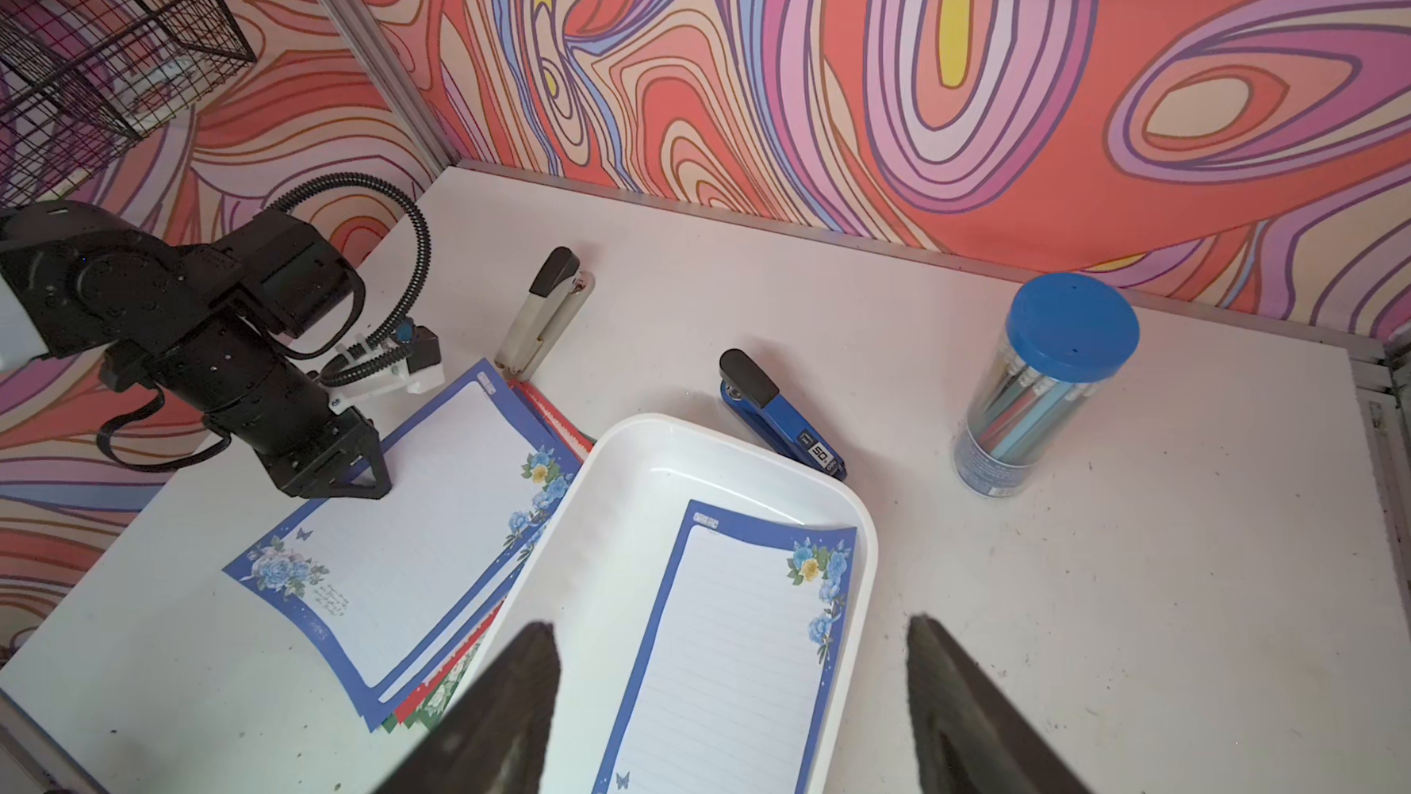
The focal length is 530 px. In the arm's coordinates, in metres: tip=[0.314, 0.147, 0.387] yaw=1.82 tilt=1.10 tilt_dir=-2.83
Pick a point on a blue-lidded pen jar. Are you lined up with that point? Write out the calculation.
Blue-lidded pen jar: at (1037, 380)
Spot straight below the gripper: (791, 737)
Offset right in the picture ≈ 0.162 m
Offset up in the picture ≈ 0.163 m
Picture right, in the arm's axes = (cos(yaw), sin(yaw)) = (cos(1.82), sin(1.82)) = (-0.247, 0.969)
Picture up, in the arm's axes = (-sin(yaw), cos(yaw)) = (-0.969, -0.247)
Move = offset right × picture right + offset up × picture up = 0.162 × (-0.247, 0.969) + 0.163 × (-0.969, -0.247) = (-0.198, 0.117) m
New position = tip + move = (0.314, 0.147) + (-0.198, 0.117) = (0.116, 0.264) m
Distance to move = √((-0.198)² + 0.117²) = 0.230 m
Lined up (within 0.02 m)? 0.230 ≥ 0.02, so no
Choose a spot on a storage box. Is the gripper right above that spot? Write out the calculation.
Storage box: at (626, 496)
Spot straight below the gripper: (791, 737)
Offset right in the picture ≈ -0.147 m
Offset up in the picture ≈ 0.175 m
Picture right, in the arm's axes = (cos(yaw), sin(yaw)) = (cos(1.82), sin(1.82)) = (-0.247, 0.969)
Picture up, in the arm's axes = (-sin(yaw), cos(yaw)) = (-0.969, -0.247)
Move = offset right × picture right + offset up × picture up = -0.147 × (-0.247, 0.969) + 0.175 × (-0.969, -0.247) = (-0.133, -0.186) m
New position = tip + move = (0.314, 0.147) + (-0.133, -0.186) = (0.181, -0.039) m
Distance to move = √((-0.133)² + (-0.186)²) = 0.229 m
Lined up (within 0.02 m)? 0.229 ≥ 0.02, so no
